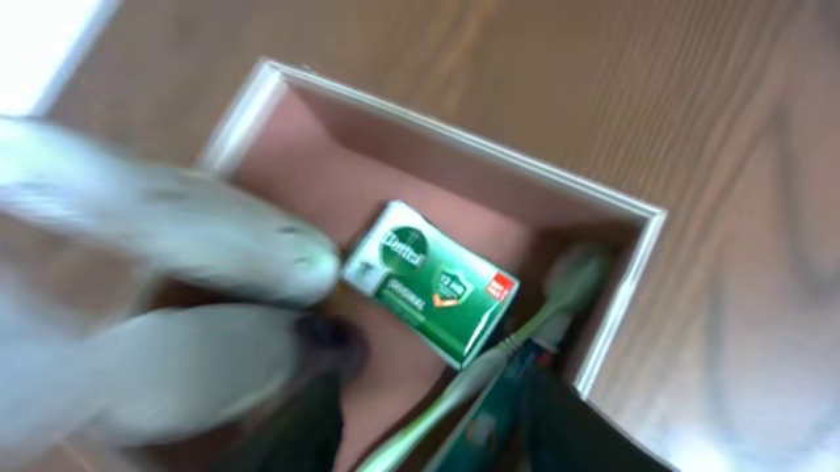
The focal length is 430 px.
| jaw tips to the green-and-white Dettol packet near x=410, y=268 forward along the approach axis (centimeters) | 13 |
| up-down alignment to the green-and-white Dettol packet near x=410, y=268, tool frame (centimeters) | down by 5 |
